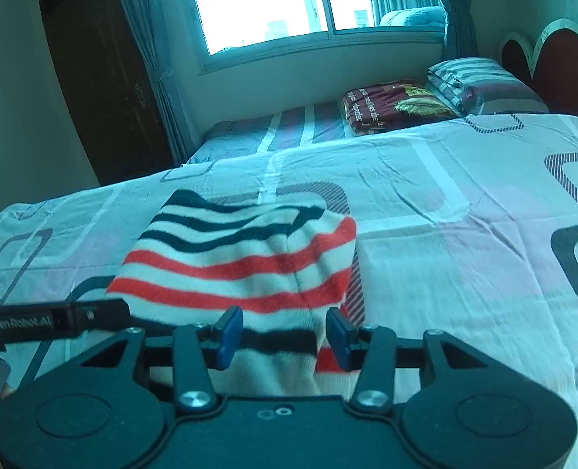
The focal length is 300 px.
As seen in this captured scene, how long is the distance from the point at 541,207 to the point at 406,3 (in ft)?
10.02

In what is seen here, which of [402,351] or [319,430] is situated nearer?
[319,430]

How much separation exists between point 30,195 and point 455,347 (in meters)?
2.36

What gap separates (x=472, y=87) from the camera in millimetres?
1010

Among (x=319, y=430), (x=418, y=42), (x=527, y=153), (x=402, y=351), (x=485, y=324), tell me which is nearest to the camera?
(x=319, y=430)

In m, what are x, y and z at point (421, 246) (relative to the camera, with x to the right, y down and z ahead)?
(0.123, 0.011, 0.259)

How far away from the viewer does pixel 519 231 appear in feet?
0.79

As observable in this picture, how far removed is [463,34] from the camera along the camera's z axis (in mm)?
1263

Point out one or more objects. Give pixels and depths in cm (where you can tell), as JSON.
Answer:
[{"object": "dark wardrobe", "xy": [103, 74], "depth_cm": 160.3}, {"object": "folded blanket", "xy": [397, 104], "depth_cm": 114.2}, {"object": "red headboard", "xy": [566, 62]}]

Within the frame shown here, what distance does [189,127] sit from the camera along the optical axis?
1763mm

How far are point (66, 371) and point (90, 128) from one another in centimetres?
249.1

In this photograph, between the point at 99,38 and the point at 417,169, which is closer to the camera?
the point at 417,169

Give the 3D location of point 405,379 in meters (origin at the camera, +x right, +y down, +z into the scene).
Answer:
(0.071, 0.088, 0.157)

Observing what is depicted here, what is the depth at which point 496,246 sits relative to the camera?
0.23m

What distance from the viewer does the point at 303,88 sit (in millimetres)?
1676

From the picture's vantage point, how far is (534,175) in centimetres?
29.3

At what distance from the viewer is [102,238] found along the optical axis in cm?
40.3

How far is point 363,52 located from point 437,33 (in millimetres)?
520
